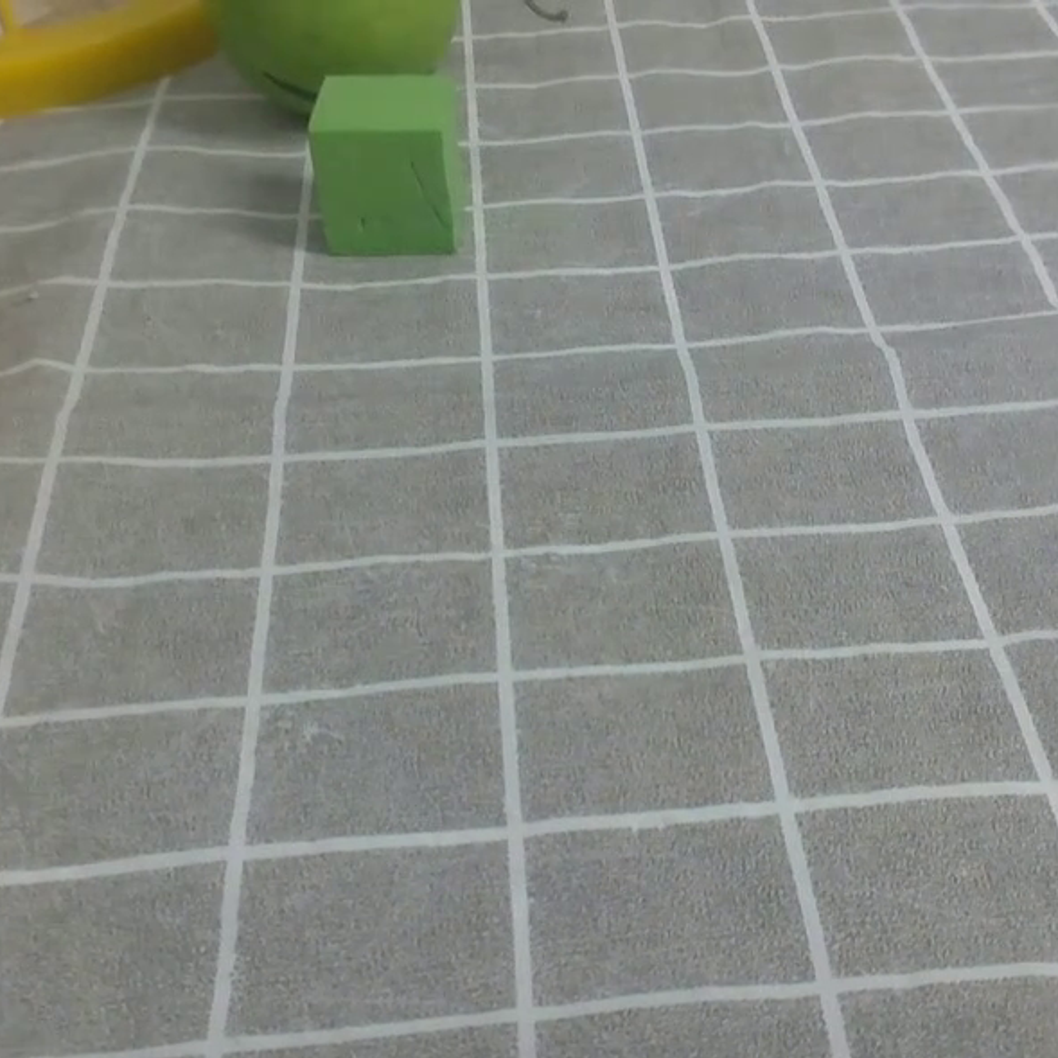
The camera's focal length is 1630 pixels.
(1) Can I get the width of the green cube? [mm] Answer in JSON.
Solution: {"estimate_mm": 38}
